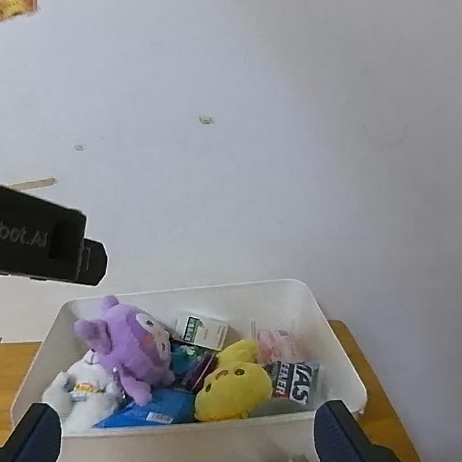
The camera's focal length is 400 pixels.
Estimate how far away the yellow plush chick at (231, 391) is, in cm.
40.0
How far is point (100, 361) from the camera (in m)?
0.41
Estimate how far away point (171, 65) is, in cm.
43.4
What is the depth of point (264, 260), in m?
0.54
